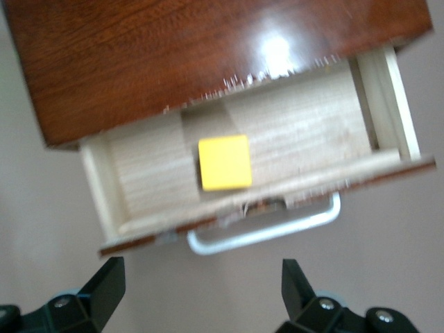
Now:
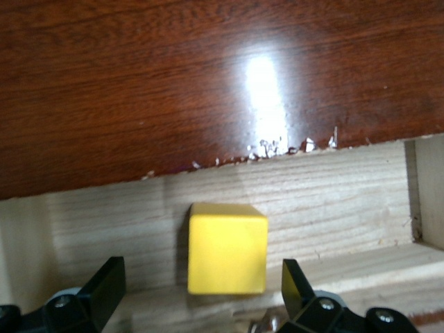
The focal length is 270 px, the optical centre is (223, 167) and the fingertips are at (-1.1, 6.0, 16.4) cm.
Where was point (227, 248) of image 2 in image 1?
[223, 158]
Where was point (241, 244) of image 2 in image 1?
[232, 155]
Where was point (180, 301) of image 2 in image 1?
[202, 203]
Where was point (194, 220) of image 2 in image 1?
[201, 143]
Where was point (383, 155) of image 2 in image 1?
[337, 88]
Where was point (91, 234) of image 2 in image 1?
[142, 172]
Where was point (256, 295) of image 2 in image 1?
[248, 189]
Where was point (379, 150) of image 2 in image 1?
[332, 84]
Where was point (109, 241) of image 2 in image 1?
[153, 175]
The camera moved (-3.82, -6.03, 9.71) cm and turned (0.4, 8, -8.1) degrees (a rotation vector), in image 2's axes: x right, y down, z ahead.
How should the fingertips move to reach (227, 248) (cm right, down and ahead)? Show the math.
In image 1: (223, 158)
Lens distortion: small
Corrected for the turn = (223, 158) rotated by (-0.4, -8, 8.1) degrees = (186, 157)
Shift in y = 157 − 248 = -91 px
Pixels from centre = 157 − 167 = -10 px
Depth = (focal length × move down − pixels from centre × move ahead) / shift = (270 × (-6.03) − (-10) × 9.71) / (-91) = (-1628.1 − (-97.1)) / (-91) = -1531 / (-91) = 16.8 cm
Right of the camera = (x − centre x) × depth / focal length = (227 − 223) × 16.8 / 270 = 0.2 cm
Down from the camera = (y − centre y) × depth / focal length = (248 − 167) × 16.8 / 270 = 5.0 cm
From the fingertips = (right, down, depth) − fingertips = (0.2, 5.0, 16.8) − (-1.1, 6.0, 16.4) = (1.3, -1.0, 0.4) cm
Between the fingers? maybe
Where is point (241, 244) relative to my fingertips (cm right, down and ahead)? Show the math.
In image 1: (232, 155)
Lens distortion: small
Corrected for the turn = (232, 155) rotated by (-0.4, -8, 8.1) degrees = (196, 156)
Shift in y = 156 − 244 = -88 px
Pixels from centre = 156 − 167 = -11 px
Depth = (focal length × move down − pixels from centre × move ahead) / shift = (270 × (-6.03) − (-11) × 9.71) / (-88) = (-1628.1 − (-106.81)) / (-88) = -1521.29 / (-88) = 17.3 cm
Right of the camera = (x − centre x) × depth / focal length = (241 − 223) × 17.3 / 270 = 1.2 cm
Down from the camera = (y − centre y) × depth / focal length = (244 − 167) × 17.3 / 270 = 4.9 cm
From the fingertips = (right, down, depth) − fingertips = (1.2, 4.9, 17.3) − (-1.1, 6.0, 16.4) = (2.3, -1.1, 0.9) cm
Between the fingers? maybe
